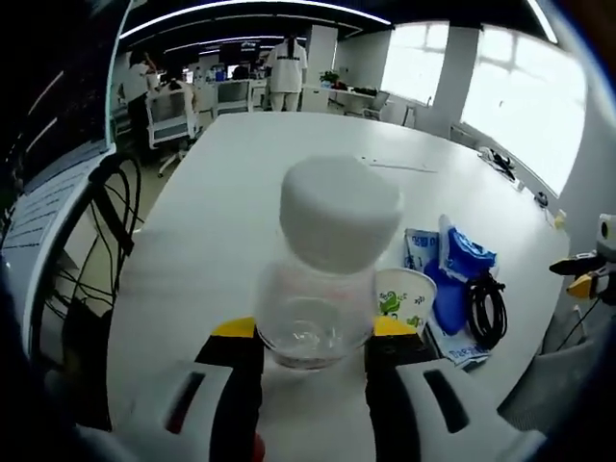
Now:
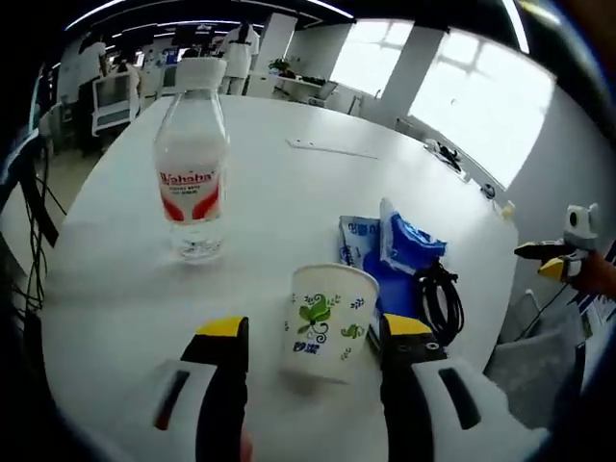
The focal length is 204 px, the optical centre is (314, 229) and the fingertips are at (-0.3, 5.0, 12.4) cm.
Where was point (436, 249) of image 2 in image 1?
[487, 260]
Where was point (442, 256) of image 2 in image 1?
[492, 267]
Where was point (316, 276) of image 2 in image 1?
[386, 277]
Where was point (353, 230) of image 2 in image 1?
[416, 242]
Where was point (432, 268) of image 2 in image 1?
[482, 277]
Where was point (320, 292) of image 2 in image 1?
[392, 289]
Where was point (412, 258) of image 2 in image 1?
[465, 267]
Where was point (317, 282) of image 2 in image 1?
[387, 282]
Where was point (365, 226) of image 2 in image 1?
[426, 239]
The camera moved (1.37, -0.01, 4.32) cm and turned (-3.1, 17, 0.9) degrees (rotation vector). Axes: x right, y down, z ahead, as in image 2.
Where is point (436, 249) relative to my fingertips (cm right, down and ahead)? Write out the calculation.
Same point in image 1: (487, 260)
Lens distortion: too large to triangulate
Depth by eye ≈ 26.1 cm
Right of the camera ≈ 18.0 cm
Down from the camera ≈ 3.0 cm
Offset = (right, down, depth) - fingertips = (18.0, 3.0, 26.1) - (-0.3, 5.0, 12.4) = (18.3, -2.0, 13.7) cm
Between the fingers? no
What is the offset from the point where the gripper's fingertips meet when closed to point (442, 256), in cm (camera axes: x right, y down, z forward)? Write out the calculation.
Same point in image 1: (492, 267)
Lens distortion: too large to triangulate
Depth by eye ≈ 26.9 cm
Right of the camera ≈ 19.8 cm
Down from the camera ≈ 4.2 cm
Offset = (right, down, depth) - fingertips = (19.8, 4.2, 26.9) - (-0.3, 5.0, 12.4) = (20.1, -0.8, 14.5) cm
Between the fingers? no
